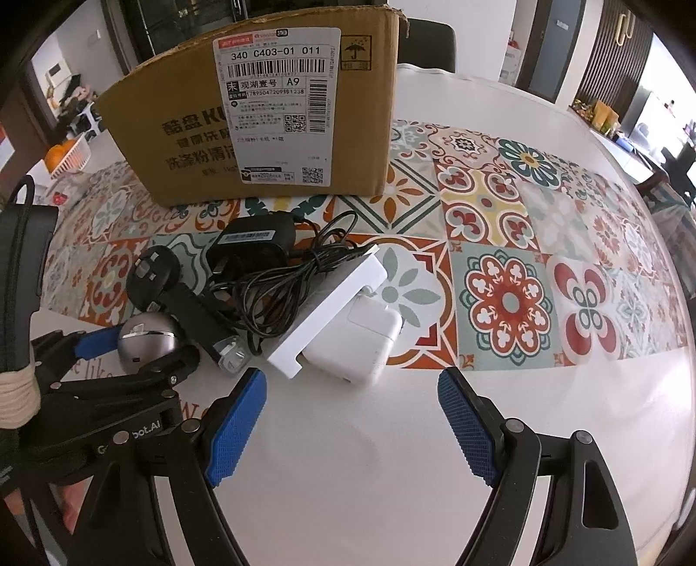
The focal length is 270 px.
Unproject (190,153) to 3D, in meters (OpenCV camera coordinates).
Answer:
(-0.127, -0.115, 0.160)

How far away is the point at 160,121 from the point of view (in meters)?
0.126

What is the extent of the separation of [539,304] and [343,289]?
0.509 ft

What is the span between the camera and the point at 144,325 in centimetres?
14.0

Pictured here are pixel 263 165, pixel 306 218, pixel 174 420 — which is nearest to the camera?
pixel 174 420

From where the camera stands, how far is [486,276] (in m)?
0.182

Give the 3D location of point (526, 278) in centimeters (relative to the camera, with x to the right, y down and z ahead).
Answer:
(13.9, -1.7, 18.1)

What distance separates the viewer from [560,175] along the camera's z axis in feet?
0.795

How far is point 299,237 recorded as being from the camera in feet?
0.653

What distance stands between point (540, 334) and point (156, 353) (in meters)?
0.267

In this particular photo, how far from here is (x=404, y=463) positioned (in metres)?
0.134

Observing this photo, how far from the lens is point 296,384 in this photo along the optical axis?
155mm

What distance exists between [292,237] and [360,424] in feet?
0.407

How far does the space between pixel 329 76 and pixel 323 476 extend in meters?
0.232

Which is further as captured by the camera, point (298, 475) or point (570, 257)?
point (570, 257)

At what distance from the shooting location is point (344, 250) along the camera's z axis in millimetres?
174

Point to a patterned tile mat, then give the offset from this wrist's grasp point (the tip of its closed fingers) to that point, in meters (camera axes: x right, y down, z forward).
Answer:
(508, 300), offset (0.114, -0.036, 0.044)

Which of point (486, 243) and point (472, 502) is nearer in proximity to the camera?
point (472, 502)
